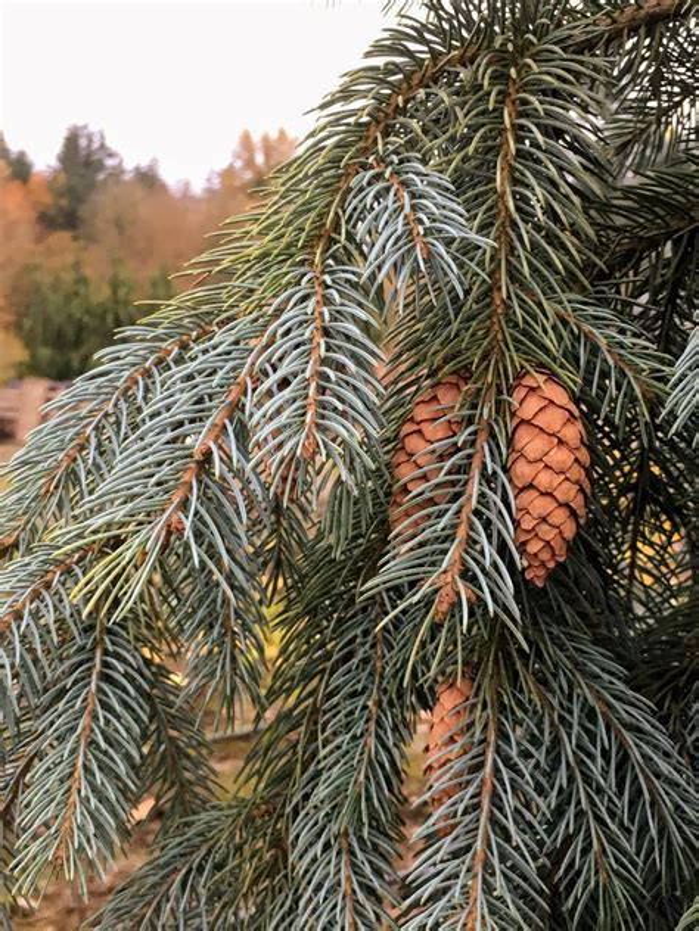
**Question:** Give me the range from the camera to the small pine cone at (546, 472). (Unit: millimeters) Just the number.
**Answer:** 519

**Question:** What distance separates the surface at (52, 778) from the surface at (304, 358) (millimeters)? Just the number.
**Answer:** 184

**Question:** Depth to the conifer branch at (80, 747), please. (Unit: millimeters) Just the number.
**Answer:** 557

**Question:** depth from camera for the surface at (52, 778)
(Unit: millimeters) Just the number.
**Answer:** 558

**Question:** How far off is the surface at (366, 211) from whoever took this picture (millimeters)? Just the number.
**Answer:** 548

